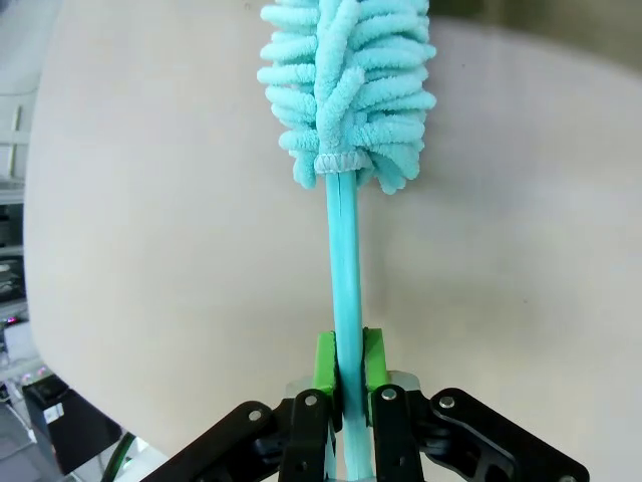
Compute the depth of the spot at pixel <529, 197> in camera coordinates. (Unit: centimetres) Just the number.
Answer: 18.3
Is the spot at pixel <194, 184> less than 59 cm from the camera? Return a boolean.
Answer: true
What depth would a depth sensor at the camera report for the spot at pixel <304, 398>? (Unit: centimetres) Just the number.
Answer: 10.8
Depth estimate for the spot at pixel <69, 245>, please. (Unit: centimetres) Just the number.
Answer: 31.7
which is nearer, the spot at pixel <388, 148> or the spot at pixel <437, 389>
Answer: spot at pixel <388, 148>
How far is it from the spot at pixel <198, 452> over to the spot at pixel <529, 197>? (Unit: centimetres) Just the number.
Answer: 19.8
